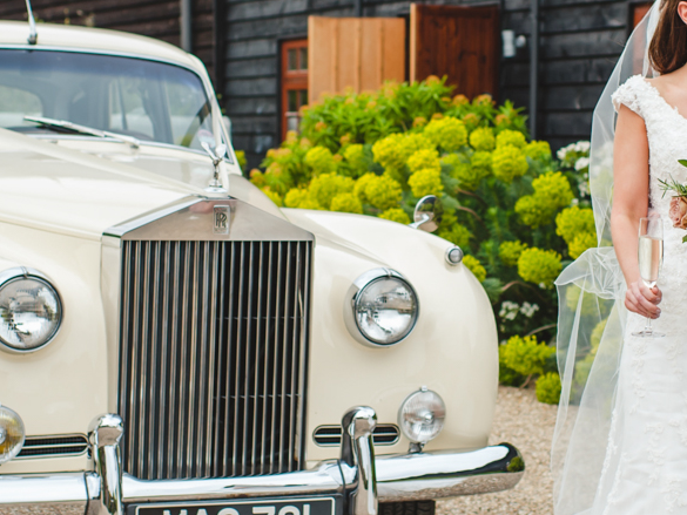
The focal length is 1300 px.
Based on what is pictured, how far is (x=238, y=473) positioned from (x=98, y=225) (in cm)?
78

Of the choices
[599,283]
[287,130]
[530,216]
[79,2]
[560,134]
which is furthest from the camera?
[79,2]

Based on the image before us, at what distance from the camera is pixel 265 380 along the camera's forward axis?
11.9ft

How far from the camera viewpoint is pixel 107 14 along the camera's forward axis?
1629 centimetres

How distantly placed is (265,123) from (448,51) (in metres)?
3.87

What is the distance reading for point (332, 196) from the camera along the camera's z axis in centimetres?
752

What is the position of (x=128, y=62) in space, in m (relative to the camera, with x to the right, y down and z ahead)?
(-0.81, -0.74, 4.92)

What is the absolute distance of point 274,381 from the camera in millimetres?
3632

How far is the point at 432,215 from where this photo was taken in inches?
164

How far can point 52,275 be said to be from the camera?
3.49m

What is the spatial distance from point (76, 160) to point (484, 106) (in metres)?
4.20

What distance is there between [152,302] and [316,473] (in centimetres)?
66

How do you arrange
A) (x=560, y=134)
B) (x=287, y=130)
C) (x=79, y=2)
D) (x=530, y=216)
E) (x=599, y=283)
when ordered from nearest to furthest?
(x=599, y=283) → (x=530, y=216) → (x=560, y=134) → (x=287, y=130) → (x=79, y=2)

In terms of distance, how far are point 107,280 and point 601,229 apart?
4.45 ft

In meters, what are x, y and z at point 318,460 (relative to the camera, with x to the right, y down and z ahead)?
(-0.07, 0.57, 3.70)

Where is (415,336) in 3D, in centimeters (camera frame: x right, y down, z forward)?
(21, 23, 375)

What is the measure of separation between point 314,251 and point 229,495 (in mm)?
717

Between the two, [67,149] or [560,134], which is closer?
[67,149]

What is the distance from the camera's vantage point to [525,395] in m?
6.98

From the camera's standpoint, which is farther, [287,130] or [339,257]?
[287,130]

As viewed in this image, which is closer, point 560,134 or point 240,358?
point 240,358

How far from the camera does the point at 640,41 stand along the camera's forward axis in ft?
11.1

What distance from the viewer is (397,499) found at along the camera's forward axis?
3.67 metres
